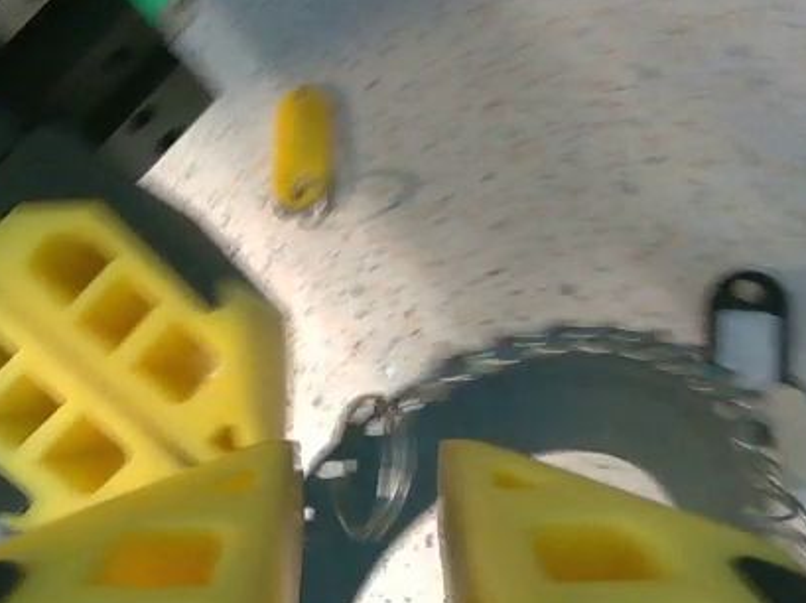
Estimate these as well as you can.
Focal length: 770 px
If the arms must not cross, with one working from the image's left and the other from its right, which object goes to the left arm, the yellow key at pixel (300, 146) or the black key at pixel (747, 324)?
Answer: The yellow key
Were the wrist camera rolled upside down about its lens axis, would the black key at pixel (747, 324) show up to the right or left of the yellow key at pixel (300, 146)?
Answer: Left
Using screen coordinates where y increases downward, is the dy needed to move a cursor from the yellow key at pixel (300, 146) to the black key at pixel (747, 324) positive or negative?
Answer: Positive
